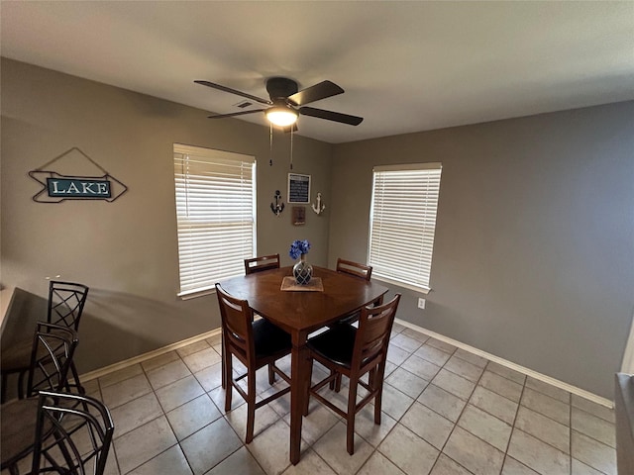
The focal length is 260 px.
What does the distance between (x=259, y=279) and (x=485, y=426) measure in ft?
6.62

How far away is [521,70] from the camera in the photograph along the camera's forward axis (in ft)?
5.05

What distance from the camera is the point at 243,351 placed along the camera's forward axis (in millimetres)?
1655

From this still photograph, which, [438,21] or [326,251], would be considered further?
[326,251]

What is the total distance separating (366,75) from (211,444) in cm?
255

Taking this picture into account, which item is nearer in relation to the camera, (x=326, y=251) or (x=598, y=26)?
(x=598, y=26)

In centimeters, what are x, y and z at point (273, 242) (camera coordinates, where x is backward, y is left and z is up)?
(-328, 55, -7)

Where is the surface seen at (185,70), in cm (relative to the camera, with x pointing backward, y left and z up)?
(-169, 86, 110)

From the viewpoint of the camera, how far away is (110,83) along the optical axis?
1940mm

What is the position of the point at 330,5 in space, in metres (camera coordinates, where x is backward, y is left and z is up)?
(-1.06, -0.06, 0.96)

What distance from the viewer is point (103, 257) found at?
2.08 meters

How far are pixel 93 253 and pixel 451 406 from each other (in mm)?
3057

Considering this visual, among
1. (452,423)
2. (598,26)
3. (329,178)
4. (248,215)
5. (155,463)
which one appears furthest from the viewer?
(329,178)

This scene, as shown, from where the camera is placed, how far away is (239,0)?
3.46ft

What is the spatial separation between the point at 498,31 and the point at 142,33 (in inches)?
68.4

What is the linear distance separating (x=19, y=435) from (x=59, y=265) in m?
1.29

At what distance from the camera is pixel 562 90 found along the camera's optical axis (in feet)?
5.78

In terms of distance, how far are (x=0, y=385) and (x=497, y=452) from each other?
3.14 meters

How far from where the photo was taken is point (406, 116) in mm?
2439

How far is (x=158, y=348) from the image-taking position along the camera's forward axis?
8.09ft

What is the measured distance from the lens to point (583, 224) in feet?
6.79

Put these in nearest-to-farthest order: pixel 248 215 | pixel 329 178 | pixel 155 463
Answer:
pixel 155 463 → pixel 248 215 → pixel 329 178
